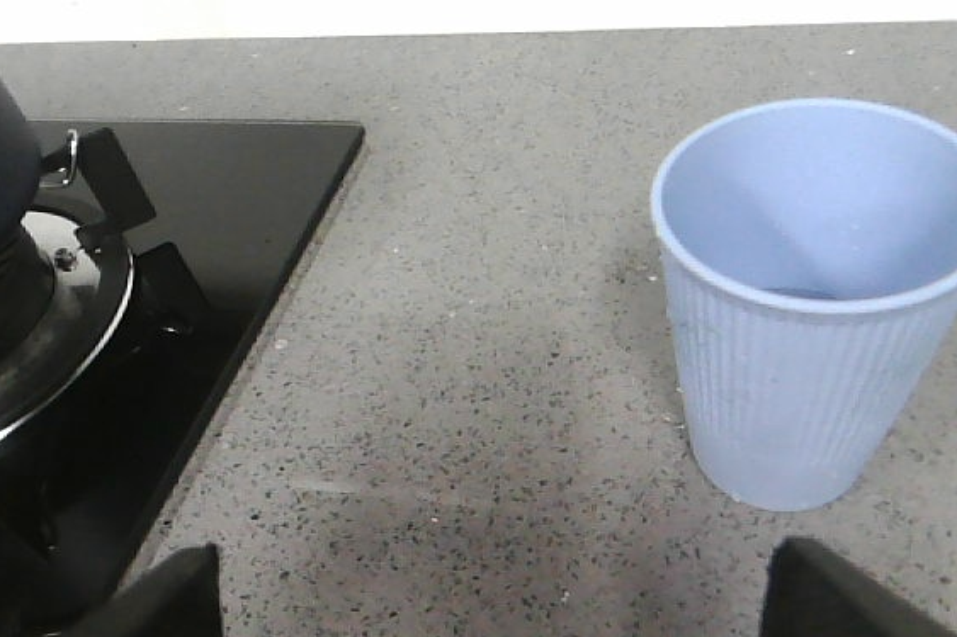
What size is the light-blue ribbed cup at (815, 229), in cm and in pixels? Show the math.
Actual size ≈ 11.0 cm
Edge pixels: (690, 437), (890, 107)
Apparent size = √((890 - 690)² + (437 - 107)²) = 386 px
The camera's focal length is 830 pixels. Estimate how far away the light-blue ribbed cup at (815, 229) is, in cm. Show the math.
Depth = focal length · actual size / apparent size = 830 · 11.0 / 386 = 23.7 cm
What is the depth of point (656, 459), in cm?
28.9
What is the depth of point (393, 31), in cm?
52.5
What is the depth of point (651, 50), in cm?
46.6
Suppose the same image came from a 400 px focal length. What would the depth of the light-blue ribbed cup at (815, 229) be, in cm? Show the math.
Depth = focal length · actual size / apparent size = 400 · 11.0 / 386 = 11.4 cm
